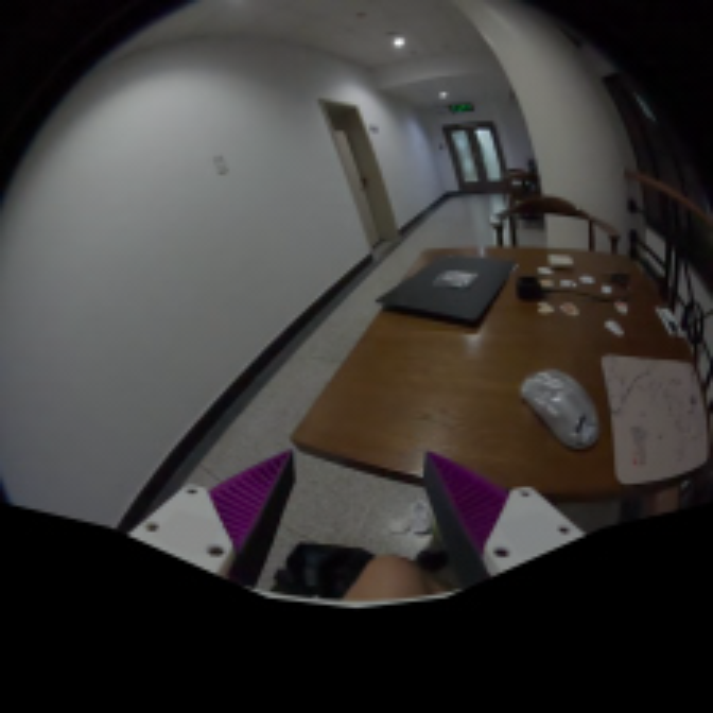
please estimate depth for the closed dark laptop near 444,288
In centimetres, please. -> 57 cm
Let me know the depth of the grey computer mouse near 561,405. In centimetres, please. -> 24 cm
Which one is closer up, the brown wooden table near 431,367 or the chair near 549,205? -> The brown wooden table
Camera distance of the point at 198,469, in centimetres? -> 146 cm
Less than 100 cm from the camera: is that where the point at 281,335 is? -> No
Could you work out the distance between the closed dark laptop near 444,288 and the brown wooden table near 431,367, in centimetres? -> 25 cm
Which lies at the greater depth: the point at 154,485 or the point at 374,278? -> The point at 374,278
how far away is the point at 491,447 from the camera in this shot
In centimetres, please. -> 27 cm
